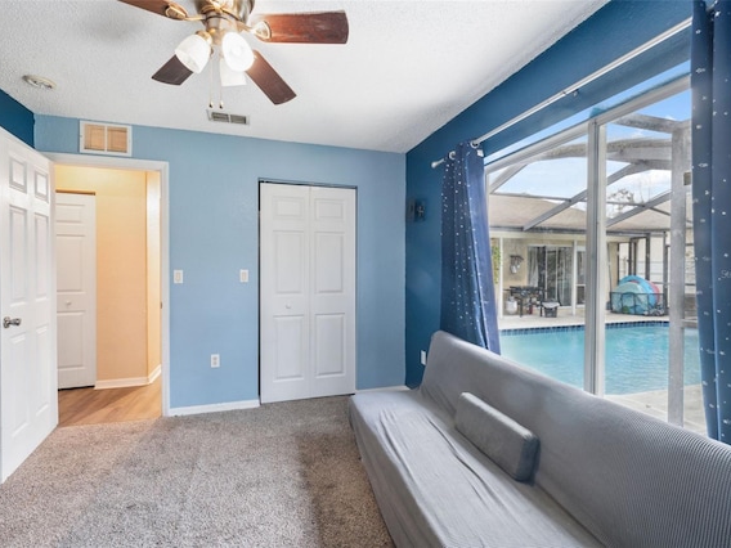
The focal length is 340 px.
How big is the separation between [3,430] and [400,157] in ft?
11.9

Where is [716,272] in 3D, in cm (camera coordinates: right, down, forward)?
(108, -1, 107)

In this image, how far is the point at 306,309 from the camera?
323 cm

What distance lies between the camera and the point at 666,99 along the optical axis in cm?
145

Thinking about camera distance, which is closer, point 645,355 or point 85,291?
point 645,355

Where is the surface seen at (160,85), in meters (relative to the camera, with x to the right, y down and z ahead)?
(-1.33, -1.22, 2.12)

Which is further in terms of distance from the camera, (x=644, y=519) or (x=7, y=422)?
(x=7, y=422)

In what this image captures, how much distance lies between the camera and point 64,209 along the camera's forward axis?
3309 millimetres

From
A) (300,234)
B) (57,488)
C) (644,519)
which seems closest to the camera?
(644,519)

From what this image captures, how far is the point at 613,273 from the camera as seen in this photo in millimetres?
1763

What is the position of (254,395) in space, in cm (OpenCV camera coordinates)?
(-103, 111, 304)

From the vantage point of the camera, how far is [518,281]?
2549 millimetres

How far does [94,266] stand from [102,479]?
233 centimetres

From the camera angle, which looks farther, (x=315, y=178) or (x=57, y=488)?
(x=315, y=178)

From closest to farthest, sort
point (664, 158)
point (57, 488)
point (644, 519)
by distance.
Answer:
point (644, 519)
point (664, 158)
point (57, 488)

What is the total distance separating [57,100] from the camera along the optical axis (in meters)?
2.30

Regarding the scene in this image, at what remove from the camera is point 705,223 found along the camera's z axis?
1.13m

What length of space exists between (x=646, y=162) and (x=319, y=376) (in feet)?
9.38

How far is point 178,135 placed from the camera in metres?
2.81

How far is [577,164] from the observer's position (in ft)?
6.32

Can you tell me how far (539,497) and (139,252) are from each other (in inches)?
157

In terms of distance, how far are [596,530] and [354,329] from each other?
2.41 meters

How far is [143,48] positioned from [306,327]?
235cm
